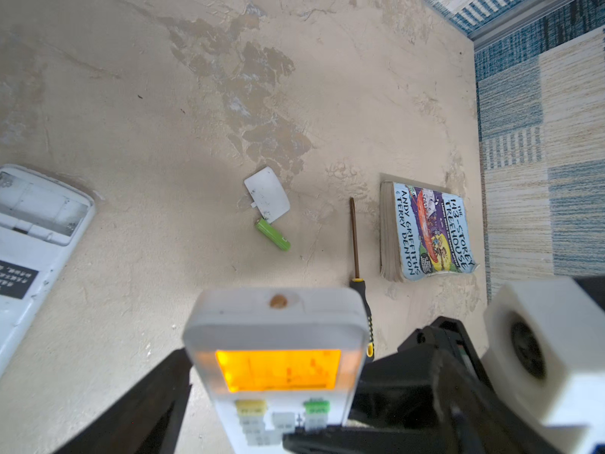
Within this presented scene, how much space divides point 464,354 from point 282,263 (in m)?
0.180

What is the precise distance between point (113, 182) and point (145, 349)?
4.97 inches

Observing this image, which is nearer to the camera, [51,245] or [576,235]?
[51,245]

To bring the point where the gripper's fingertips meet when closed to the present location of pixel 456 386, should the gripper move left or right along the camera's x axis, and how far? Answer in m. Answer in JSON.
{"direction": "right", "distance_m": 0.046}

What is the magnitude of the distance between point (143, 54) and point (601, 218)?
2.307 feet

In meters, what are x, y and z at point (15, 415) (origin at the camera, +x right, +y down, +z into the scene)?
(-0.185, 0.114, 0.173)

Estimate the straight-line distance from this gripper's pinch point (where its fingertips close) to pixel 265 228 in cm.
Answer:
17.4

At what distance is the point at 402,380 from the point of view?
0.127 m

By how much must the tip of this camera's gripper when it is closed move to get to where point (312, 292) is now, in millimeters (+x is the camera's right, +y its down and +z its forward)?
(1, -30, -20)

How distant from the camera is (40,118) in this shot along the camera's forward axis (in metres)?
0.179

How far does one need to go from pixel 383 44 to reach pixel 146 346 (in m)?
0.461

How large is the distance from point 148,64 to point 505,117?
2.196ft

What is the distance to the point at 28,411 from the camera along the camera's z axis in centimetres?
17.6

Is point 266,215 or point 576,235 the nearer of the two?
point 266,215

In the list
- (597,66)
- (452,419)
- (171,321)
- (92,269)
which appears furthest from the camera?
(597,66)

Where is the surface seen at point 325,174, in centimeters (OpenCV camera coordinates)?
(2.8, -6.1, 31.1)

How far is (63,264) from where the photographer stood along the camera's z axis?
0.174 m

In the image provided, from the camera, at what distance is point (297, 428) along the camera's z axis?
0.112 meters

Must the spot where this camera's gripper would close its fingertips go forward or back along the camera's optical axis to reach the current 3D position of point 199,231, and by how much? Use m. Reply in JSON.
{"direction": "forward", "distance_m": 0.138}

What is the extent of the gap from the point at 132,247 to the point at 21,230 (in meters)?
0.061

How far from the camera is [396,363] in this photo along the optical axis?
0.433 feet

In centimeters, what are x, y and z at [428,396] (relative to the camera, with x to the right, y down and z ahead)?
(6.7, 8.4, 13.5)

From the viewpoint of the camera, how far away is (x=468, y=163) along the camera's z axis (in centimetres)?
51.4

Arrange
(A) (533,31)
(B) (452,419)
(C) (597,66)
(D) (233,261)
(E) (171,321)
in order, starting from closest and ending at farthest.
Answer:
(B) (452,419), (E) (171,321), (D) (233,261), (C) (597,66), (A) (533,31)

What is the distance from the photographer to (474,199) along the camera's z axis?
1.729 ft

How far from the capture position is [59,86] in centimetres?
18.4

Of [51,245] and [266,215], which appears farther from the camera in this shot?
[266,215]
